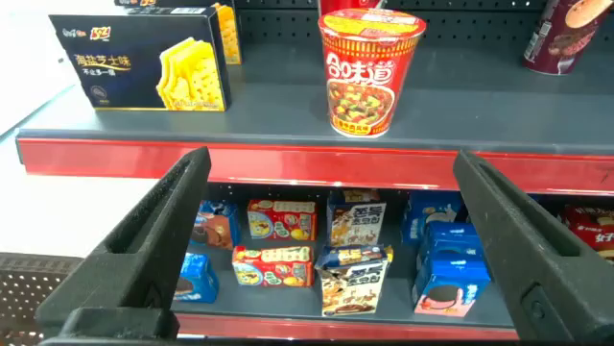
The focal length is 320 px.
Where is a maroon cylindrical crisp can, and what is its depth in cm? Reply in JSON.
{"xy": [572, 17], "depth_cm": 40.5}
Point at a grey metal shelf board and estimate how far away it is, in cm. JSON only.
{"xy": [247, 302], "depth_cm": 61.5}
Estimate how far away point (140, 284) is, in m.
0.074
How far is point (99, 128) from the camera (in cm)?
33.7
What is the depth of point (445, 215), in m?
0.617
